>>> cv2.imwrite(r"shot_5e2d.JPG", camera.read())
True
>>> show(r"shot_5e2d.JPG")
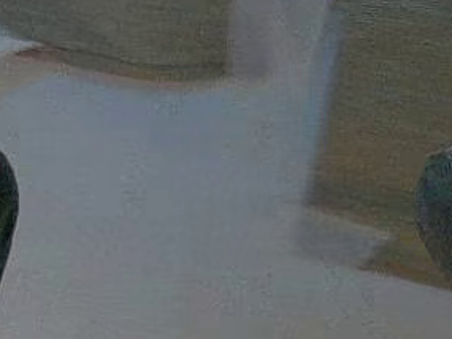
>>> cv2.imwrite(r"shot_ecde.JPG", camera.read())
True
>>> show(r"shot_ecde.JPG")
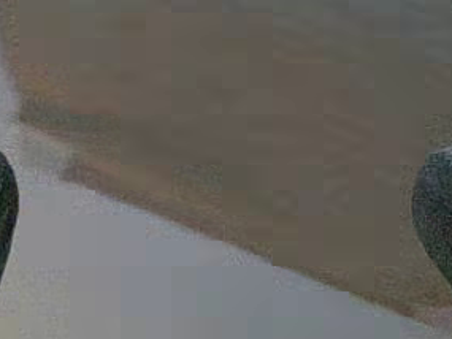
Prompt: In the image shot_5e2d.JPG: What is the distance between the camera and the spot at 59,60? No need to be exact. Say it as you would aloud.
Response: Three hundred seventeen millimetres

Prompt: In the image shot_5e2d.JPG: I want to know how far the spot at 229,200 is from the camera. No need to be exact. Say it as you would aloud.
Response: Three hundred fifty-eight millimetres

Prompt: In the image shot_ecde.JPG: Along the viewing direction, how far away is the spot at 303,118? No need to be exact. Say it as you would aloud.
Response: Three hundred twelve millimetres

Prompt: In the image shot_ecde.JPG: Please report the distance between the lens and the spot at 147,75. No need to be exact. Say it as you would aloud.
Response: Three hundred thirty-seven millimetres

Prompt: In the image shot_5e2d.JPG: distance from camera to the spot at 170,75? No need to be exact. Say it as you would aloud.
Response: Three hundred nine millimetres

